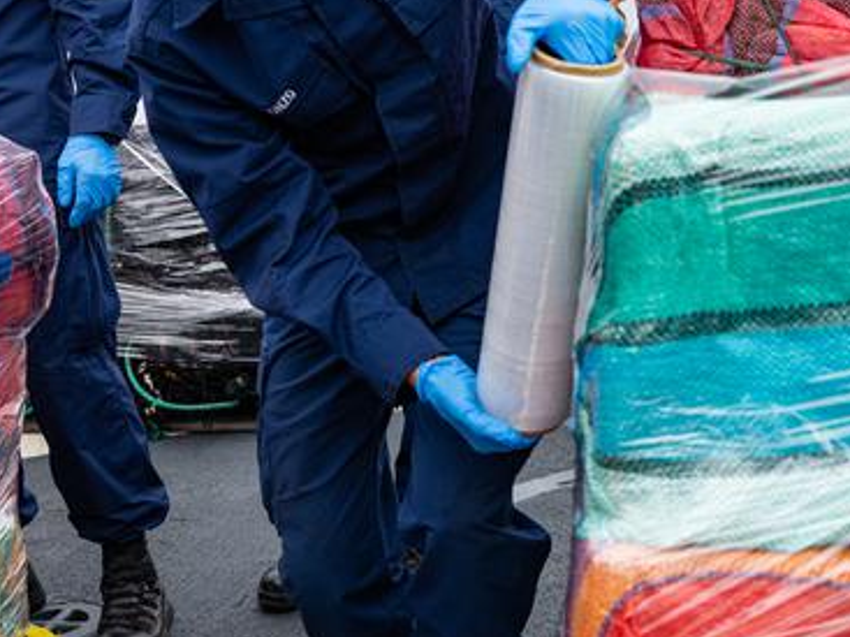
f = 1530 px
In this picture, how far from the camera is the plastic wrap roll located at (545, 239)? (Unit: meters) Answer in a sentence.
That's 1.62 m.
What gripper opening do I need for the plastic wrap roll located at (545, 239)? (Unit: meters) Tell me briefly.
Close to 0.09 m.
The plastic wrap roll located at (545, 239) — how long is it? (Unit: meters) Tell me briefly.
Around 0.39 m, longest side.
